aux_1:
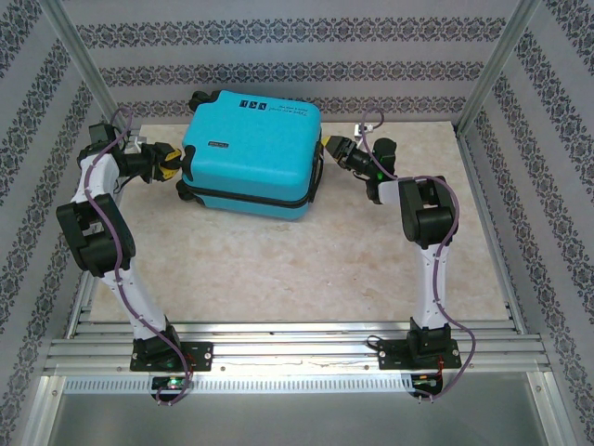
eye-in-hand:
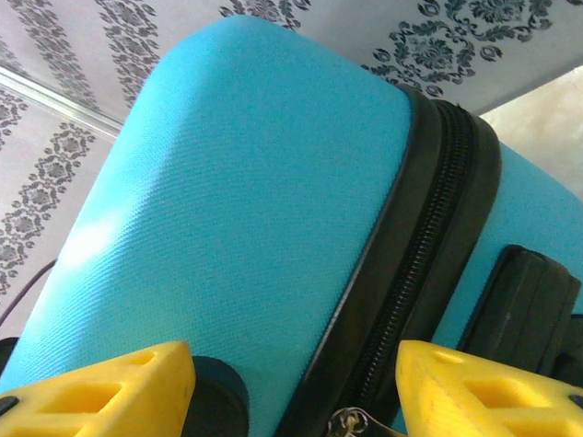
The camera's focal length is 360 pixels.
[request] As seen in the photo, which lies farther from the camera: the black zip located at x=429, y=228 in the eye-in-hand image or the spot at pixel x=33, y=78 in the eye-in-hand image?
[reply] The spot at pixel x=33, y=78 in the eye-in-hand image.
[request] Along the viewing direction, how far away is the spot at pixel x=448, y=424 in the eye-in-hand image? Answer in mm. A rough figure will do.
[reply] 65 mm.
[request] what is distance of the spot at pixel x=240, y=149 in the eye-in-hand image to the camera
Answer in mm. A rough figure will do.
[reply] 109 mm.
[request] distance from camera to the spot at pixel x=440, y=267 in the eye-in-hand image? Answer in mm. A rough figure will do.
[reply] 115 mm.
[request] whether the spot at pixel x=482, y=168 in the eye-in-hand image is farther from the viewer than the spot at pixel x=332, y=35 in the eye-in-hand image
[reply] No.
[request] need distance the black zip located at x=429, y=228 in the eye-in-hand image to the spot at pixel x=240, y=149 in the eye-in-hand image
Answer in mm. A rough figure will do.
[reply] 64 mm.
